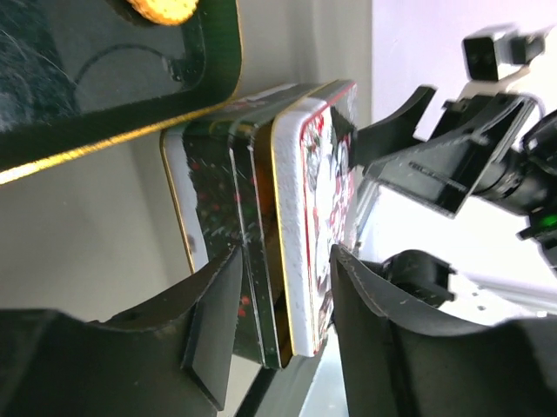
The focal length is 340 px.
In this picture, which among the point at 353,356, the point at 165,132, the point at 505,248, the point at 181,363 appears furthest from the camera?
the point at 505,248

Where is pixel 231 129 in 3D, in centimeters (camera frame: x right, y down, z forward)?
(-2.5, -3.9, 16.5)

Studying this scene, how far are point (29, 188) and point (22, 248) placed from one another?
0.073ft

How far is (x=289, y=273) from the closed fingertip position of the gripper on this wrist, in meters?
0.046

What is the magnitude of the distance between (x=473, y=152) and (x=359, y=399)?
23.0 cm

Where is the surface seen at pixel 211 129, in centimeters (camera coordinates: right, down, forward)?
(-3.6, -4.0, 17.0)

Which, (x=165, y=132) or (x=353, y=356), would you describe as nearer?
(x=353, y=356)

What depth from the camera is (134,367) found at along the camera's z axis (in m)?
0.053

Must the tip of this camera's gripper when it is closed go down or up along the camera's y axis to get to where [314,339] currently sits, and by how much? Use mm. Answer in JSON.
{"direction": "down", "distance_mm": 65}

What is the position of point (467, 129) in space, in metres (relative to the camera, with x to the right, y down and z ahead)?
(0.138, -0.060, 0.252)

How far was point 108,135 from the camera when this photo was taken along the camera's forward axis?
0.139 m

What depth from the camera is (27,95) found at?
0.385 ft

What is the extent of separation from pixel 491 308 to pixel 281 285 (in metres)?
0.368

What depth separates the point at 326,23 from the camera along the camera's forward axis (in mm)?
372

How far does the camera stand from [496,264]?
29.26 inches

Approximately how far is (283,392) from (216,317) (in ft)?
1.108

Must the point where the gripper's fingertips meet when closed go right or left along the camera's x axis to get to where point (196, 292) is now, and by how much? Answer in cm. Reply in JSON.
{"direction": "left", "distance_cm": 2.4}

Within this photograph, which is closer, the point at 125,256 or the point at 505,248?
the point at 125,256

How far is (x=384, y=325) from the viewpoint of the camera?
0.070 metres

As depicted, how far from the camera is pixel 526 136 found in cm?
30.4

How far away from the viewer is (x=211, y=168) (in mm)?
174

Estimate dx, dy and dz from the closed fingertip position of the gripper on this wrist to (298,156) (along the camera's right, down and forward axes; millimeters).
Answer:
(7, -45, 17)

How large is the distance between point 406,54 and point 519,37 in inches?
13.80

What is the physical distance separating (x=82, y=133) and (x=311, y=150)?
10.6cm

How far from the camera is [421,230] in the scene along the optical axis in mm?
776

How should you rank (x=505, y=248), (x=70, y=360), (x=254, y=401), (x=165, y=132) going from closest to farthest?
(x=70, y=360), (x=165, y=132), (x=254, y=401), (x=505, y=248)
